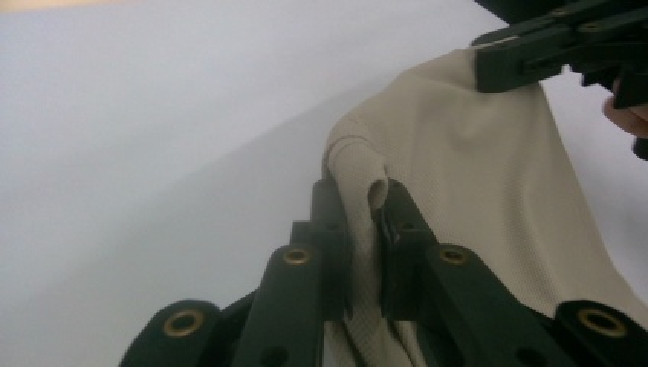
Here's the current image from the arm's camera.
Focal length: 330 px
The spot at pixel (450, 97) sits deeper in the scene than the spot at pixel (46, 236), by 30 millimetres.
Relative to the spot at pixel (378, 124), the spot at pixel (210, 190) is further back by 47 millimetres.
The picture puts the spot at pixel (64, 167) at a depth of 165 millimetres.
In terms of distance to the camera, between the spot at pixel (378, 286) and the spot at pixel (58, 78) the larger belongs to the spot at pixel (58, 78).
